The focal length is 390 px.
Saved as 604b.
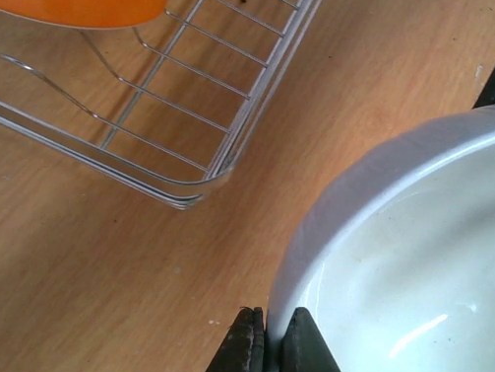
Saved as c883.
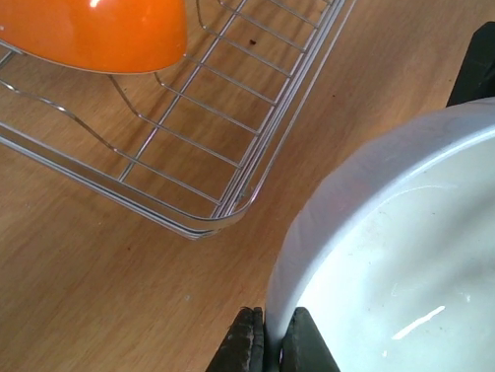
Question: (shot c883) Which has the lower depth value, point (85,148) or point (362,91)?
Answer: Point (85,148)

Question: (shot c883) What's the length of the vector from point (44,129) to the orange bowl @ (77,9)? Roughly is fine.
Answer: About 12 cm

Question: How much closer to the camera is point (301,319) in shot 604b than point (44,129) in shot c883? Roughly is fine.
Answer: 20 cm

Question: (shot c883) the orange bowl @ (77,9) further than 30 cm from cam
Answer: No

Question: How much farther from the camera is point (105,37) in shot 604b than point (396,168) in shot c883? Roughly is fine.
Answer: 21 cm

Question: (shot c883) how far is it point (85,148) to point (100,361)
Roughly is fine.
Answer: About 14 cm

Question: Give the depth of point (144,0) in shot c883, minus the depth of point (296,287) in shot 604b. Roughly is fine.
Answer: 12 cm

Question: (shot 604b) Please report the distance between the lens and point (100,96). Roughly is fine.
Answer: About 27 cm

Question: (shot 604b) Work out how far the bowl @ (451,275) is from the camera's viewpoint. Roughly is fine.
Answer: About 13 cm

